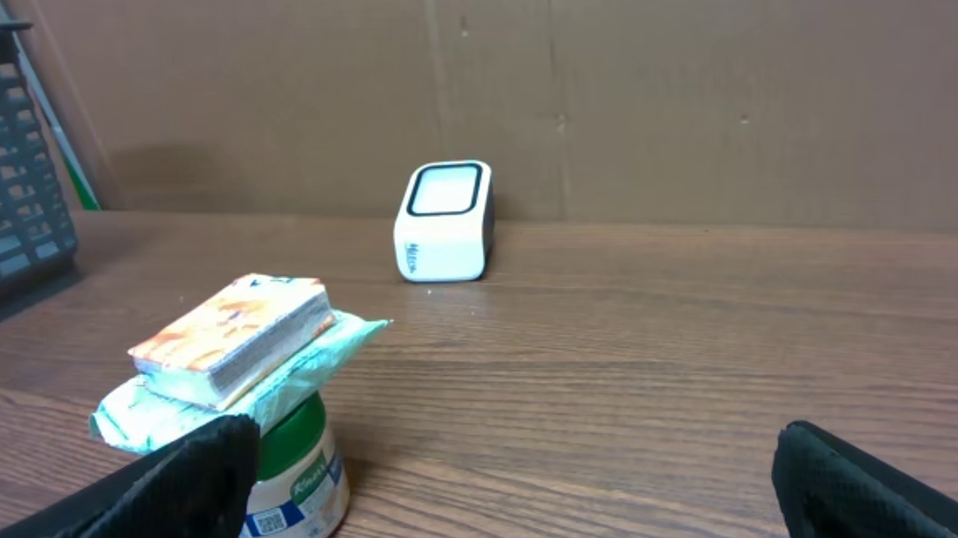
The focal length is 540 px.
- the teal packet horizontal offset from tool tip: 6.4 inches to the left.
